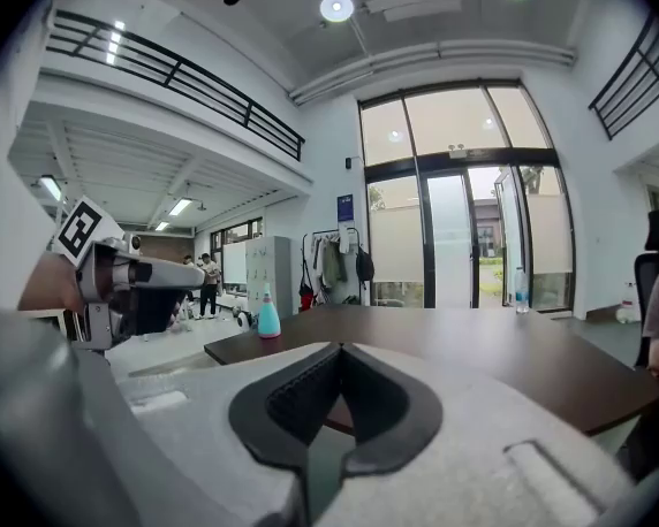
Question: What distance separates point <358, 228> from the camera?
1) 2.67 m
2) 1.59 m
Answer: 1)

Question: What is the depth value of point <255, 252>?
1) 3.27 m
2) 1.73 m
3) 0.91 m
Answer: 1)

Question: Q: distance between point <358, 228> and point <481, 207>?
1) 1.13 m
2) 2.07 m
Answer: 2)

